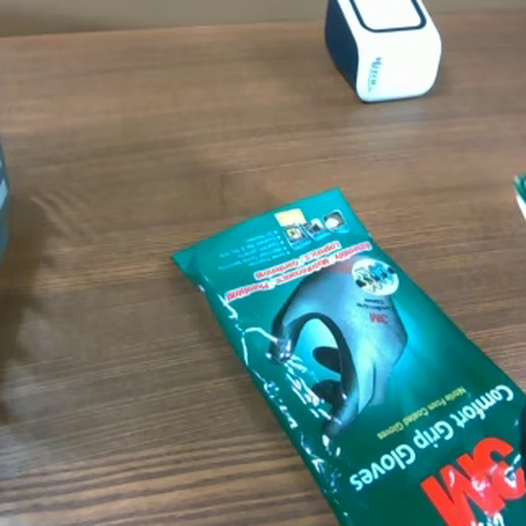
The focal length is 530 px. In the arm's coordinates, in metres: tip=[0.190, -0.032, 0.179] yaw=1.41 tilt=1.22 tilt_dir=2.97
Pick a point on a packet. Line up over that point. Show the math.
Packet: at (398, 406)
Where the gripper would land: below the picture
Offset right in the picture ~ 0.089 m
Offset up in the picture ~ 0.091 m
Picture right, in the arm's axes = (cos(yaw), sin(yaw)) = (cos(1.41), sin(1.41)) = (0.160, 0.987)
Picture up, in the arm's axes = (-sin(yaw), cos(yaw)) = (-0.987, 0.160)
Move = offset right * picture right + offset up * picture up = 0.089 * (0.160, 0.987) + 0.091 * (-0.987, 0.160) = (-0.076, 0.102) m
New position = tip + move = (0.190, -0.032) + (-0.076, 0.102) = (0.114, 0.070) m
Length of the move = sqrt((-0.076)**2 + 0.102**2) = 0.127 m
Already lined up (within 0.02 m)? 0.127 >= 0.02, so no
